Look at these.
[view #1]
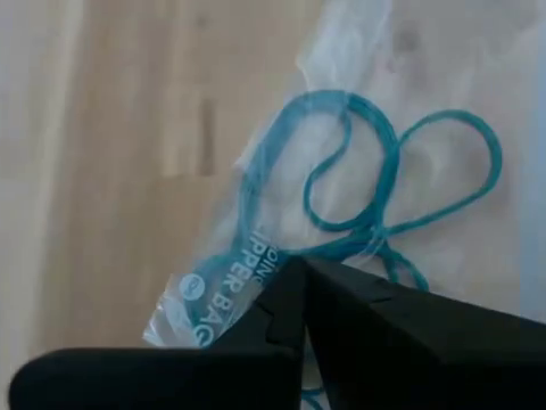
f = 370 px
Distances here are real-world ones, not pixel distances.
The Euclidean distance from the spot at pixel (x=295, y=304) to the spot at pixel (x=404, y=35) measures 94 millimetres.
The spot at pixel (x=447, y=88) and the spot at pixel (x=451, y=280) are 58 millimetres apart.
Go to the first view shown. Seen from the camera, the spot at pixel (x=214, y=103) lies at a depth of 118 millimetres.
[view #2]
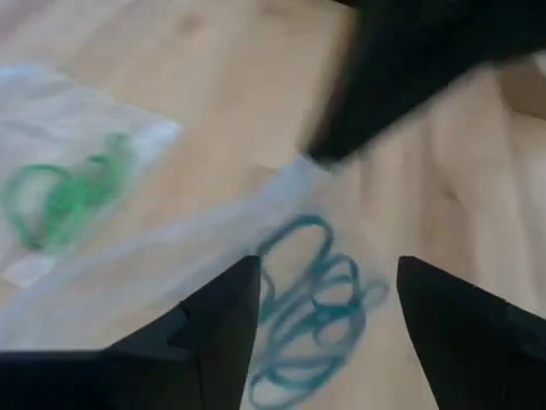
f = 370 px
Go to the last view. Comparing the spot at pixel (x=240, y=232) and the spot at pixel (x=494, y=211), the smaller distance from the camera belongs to the spot at pixel (x=240, y=232).
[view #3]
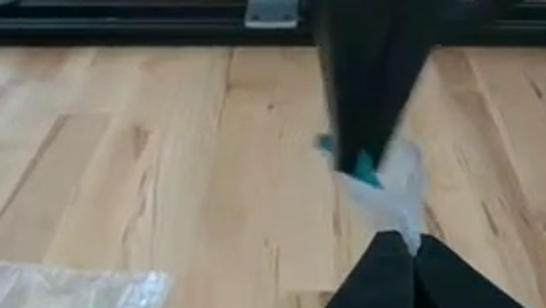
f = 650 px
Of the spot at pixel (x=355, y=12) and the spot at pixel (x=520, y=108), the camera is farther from the spot at pixel (x=520, y=108).
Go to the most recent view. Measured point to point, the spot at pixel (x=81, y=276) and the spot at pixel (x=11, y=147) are 165 millimetres apart.
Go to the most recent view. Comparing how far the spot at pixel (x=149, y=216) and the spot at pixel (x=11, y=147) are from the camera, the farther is the spot at pixel (x=11, y=147).
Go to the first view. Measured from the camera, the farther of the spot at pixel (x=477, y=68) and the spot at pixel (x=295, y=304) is the spot at pixel (x=477, y=68).
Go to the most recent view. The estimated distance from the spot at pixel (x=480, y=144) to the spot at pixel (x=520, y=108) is 72 millimetres.
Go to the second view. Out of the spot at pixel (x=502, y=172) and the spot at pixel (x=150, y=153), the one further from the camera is the spot at pixel (x=502, y=172).
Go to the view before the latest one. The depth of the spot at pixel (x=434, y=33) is 82 millimetres.
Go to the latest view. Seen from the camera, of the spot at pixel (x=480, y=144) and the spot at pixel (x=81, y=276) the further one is the spot at pixel (x=480, y=144).
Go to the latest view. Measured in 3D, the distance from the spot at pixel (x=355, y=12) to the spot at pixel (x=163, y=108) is 418 millimetres.
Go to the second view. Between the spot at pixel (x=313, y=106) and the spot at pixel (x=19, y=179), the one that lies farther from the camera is the spot at pixel (x=313, y=106).
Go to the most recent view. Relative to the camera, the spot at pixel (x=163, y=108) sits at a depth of 556 millimetres.
